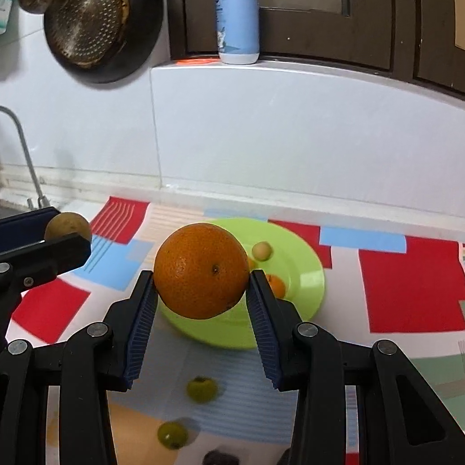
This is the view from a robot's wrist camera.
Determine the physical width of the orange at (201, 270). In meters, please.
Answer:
0.038
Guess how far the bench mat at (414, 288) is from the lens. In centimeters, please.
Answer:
29.6
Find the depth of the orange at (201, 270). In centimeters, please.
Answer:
9.7
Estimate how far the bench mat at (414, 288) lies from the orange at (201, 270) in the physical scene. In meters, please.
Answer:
0.377
